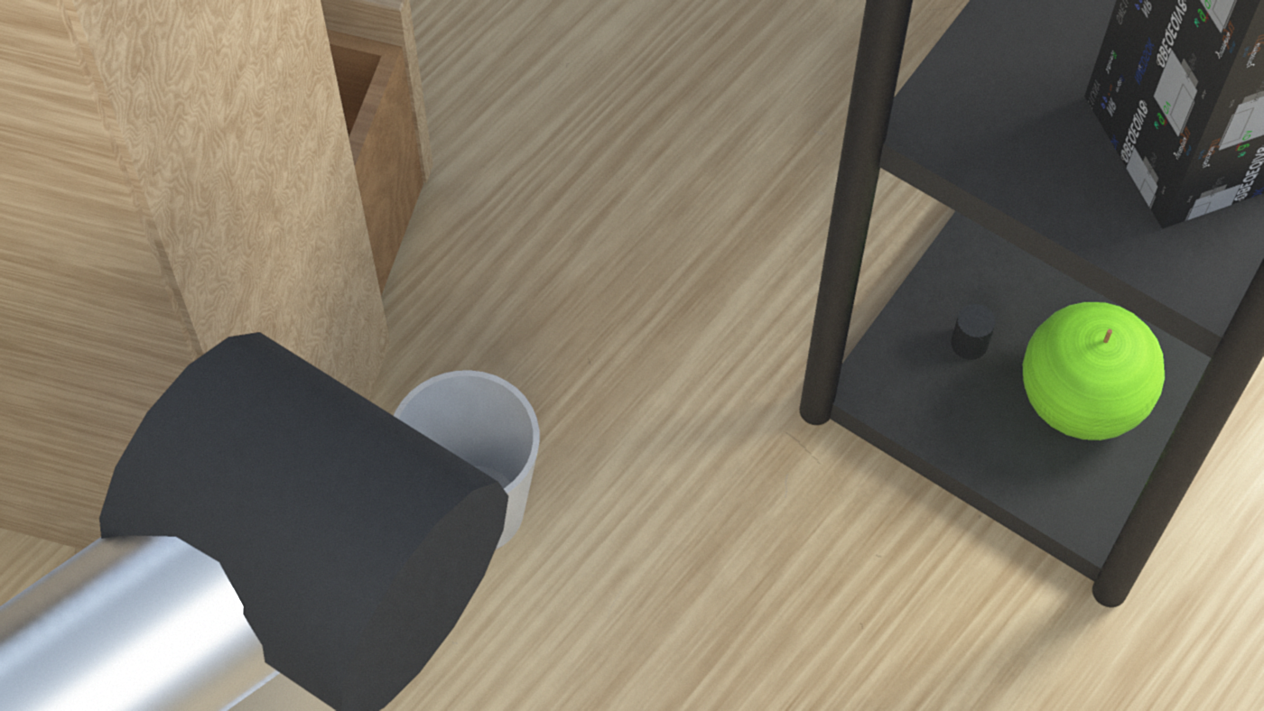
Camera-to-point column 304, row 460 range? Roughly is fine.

0.65 m

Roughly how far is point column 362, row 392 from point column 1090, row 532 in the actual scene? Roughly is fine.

0.38 m

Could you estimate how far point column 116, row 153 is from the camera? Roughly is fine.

0.72 m

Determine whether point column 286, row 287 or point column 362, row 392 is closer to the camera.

point column 286, row 287

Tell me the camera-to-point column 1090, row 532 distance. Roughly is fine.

1.08 m

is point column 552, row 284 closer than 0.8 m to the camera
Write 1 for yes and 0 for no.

0

